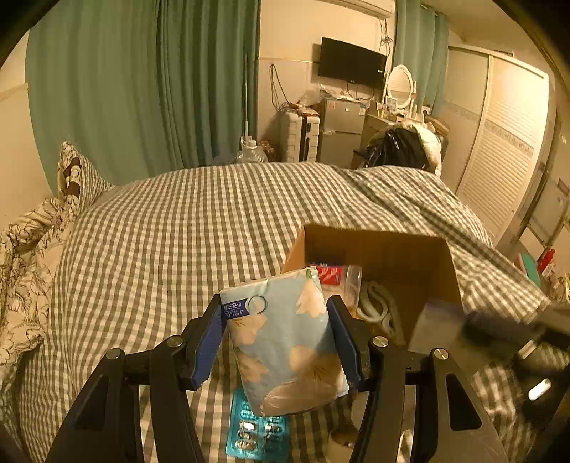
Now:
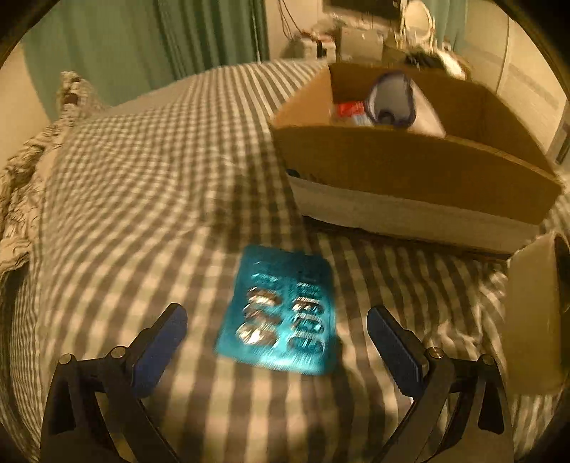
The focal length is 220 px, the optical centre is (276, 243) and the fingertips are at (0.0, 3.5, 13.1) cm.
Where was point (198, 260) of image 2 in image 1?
[206, 400]
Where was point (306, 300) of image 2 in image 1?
[272, 425]
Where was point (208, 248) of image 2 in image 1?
[211, 391]
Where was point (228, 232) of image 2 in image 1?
[222, 378]
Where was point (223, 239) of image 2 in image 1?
[220, 383]
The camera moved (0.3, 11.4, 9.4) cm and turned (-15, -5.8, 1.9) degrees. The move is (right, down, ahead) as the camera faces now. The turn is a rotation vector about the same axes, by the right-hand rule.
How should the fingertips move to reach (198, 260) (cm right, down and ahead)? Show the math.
In image 1: (206, 400)
Lens distortion: too large to triangulate
Depth ~ 14.9 cm
Right of the camera ~ -5.5 cm
Down from the camera ~ 1.2 cm
From the fingertips = (right, down, depth) - fingertips = (-5.5, 1.2, 14.9) - (0.0, 3.5, 13.1) = (-5.5, -2.3, 1.8) cm
If I closed now, would that point be between the fingertips? no
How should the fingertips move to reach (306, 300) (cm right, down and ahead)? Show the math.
In image 1: (272, 425)
Lens distortion: too large to triangulate
Depth ~ 13.9 cm
Right of the camera = (x - centre x) * depth / focal length = (306 - 276) * 13.9 / 220 = 1.9 cm
Down from the camera = (y - centre y) * depth / focal length = (300 - 243) * 13.9 / 220 = 3.6 cm
From the fingertips = (right, down, depth) - fingertips = (1.9, 3.6, 13.9) - (0.0, 3.5, 13.1) = (1.9, 0.1, 0.8) cm
If I closed now, would that point be between the fingertips? maybe
